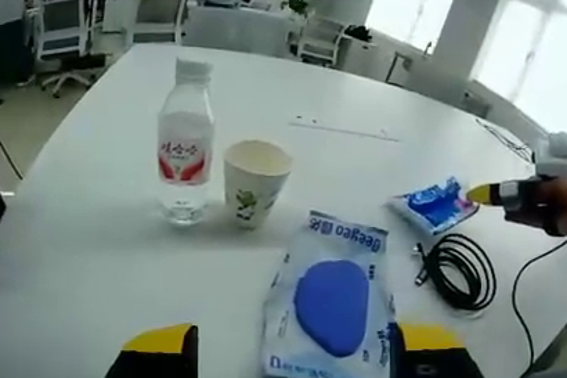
**Question:** The wipes pack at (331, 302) is smaller than the paper cup in real life: false or true?
**Answer:** false

**Question:** Held up at the same distance, which would hide a smaller area of the wall behind it, the paper cup or the wipes pack?
**Answer:** the paper cup

**Question:** When handing tools across in bottom-to-top image order, which of the paper cup or the wipes pack passes over first?
**Answer:** the wipes pack

